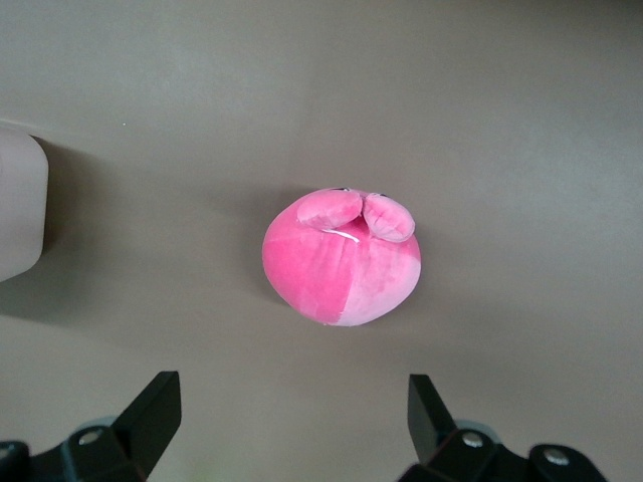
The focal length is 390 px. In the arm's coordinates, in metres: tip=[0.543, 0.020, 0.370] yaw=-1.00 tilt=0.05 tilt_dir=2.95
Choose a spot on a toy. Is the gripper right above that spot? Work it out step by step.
Toy: pixel (343, 250)
Going straight down, the gripper lands at: (319, 264)
Error right in the picture ≈ 0.024 m
Error up in the picture ≈ 0.015 m
Picture right, in the arm's axes = (cos(yaw), sin(yaw)) = (cos(-1.00), sin(-1.00)) = (0.540, -0.841)
Picture up, in the arm's axes = (-sin(yaw), cos(yaw)) = (0.841, 0.540)
Move = error right × picture right + error up × picture up = 0.024 × (0.540, -0.841) + 0.015 × (0.841, 0.540) = (0.026, -0.012) m
Target = tip + move = (0.543, 0.020) + (0.026, -0.012) = (0.569, 0.008) m
Distance to move = √(0.026² + (-0.012)²) = 0.029 m
Lined up (within 0.02 m)? 0.029 ≥ 0.02, so no
